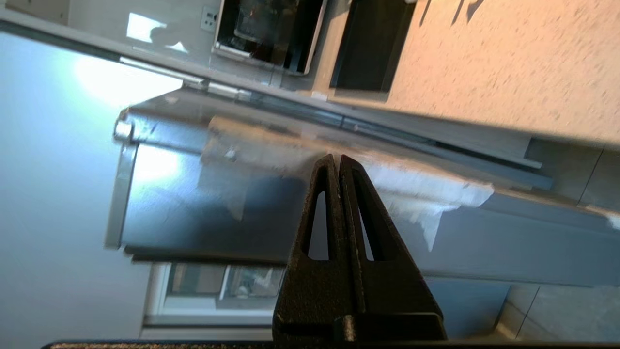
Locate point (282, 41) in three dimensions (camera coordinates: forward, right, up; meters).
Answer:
(0.912, -0.081, 0.394)

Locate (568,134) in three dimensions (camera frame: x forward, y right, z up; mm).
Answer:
(270, 228, 37)

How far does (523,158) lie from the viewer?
3.516ft

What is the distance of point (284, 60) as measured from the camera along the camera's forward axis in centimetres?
92.9

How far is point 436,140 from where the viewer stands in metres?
0.917

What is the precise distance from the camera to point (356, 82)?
663mm

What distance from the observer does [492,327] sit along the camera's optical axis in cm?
111.1

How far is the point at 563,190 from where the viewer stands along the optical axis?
3.277 ft

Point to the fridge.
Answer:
(48, 169)

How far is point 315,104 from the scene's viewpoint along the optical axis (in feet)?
2.562

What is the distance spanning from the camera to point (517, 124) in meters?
0.315
